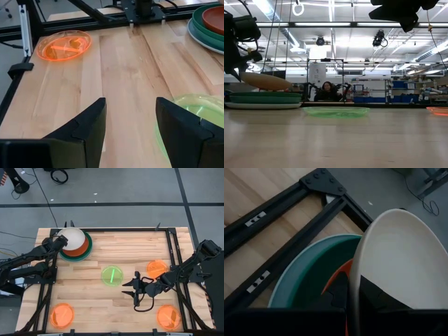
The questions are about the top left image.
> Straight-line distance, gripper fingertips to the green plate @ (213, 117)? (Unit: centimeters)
24.7
